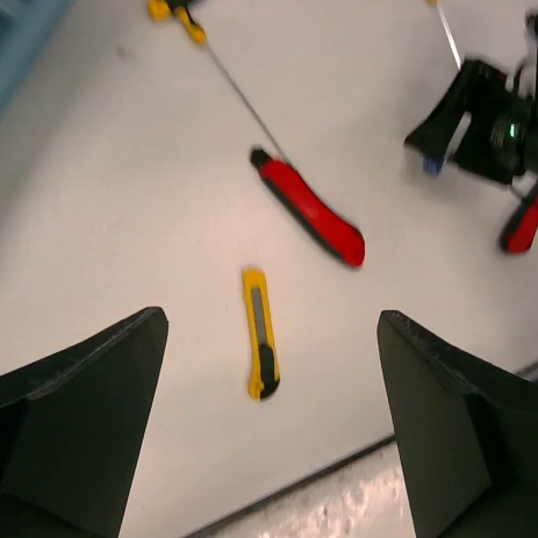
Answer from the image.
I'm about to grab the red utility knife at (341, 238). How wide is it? 3.0 centimetres.
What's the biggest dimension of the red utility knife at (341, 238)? 15.6 centimetres.
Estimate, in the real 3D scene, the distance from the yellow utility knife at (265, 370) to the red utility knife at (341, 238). 15.0 centimetres.
